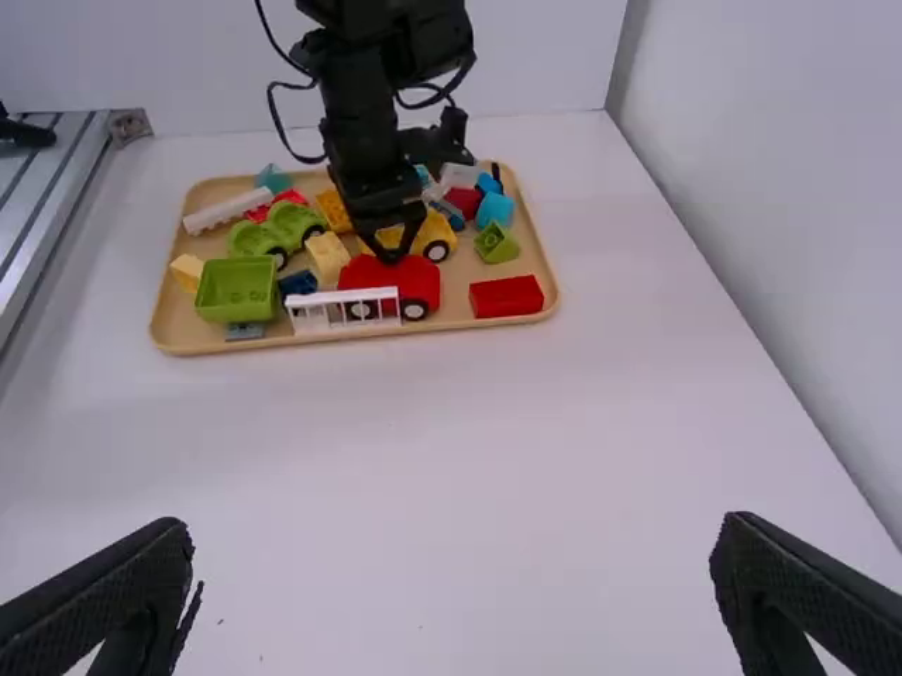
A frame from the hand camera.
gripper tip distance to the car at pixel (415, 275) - 435 millimeters
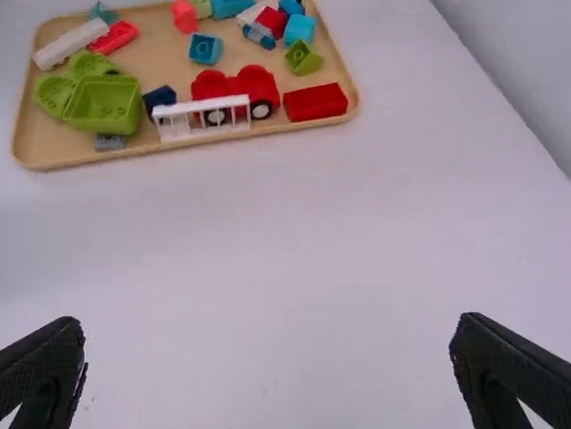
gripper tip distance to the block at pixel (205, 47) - 448 millimeters
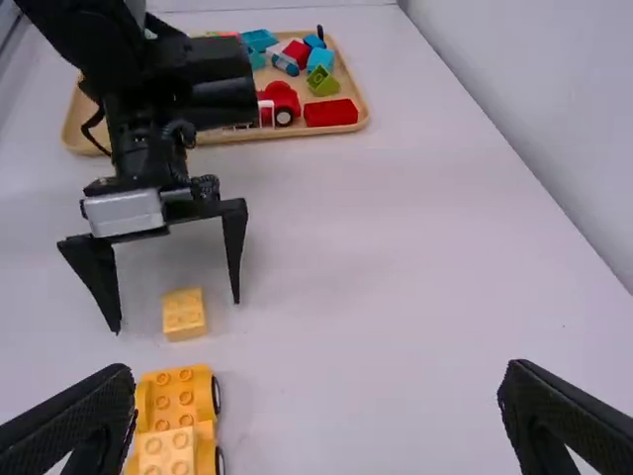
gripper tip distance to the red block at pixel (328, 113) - 441 millimeters
